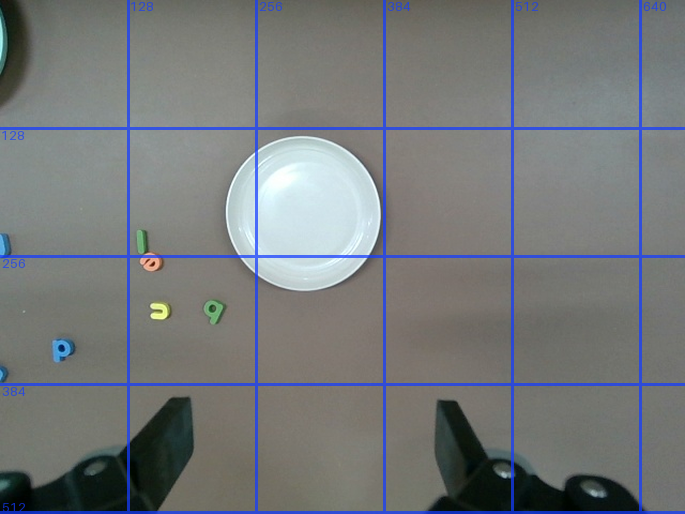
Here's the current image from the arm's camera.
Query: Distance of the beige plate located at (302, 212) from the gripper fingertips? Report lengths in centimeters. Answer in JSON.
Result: {"value_cm": 41.0}
